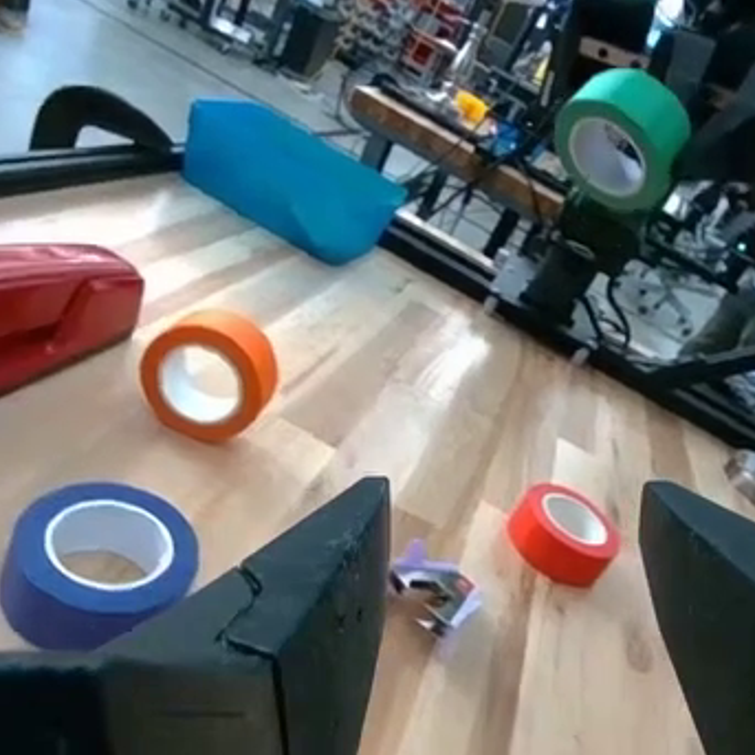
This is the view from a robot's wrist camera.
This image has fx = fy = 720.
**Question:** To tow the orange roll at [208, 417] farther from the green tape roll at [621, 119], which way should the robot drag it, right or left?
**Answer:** Left

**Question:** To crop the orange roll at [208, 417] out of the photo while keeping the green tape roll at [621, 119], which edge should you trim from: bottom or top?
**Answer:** Bottom

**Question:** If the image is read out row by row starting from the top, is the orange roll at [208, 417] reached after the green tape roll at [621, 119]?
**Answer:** Yes

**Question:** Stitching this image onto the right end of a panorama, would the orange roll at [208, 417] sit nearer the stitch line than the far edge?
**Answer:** Yes

